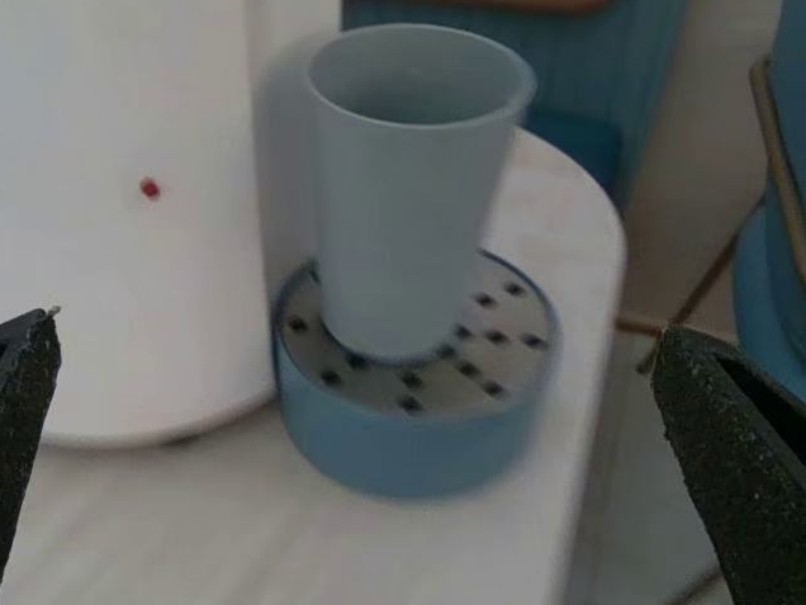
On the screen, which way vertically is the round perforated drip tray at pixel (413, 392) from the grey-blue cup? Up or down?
Down
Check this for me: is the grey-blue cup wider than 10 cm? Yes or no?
No
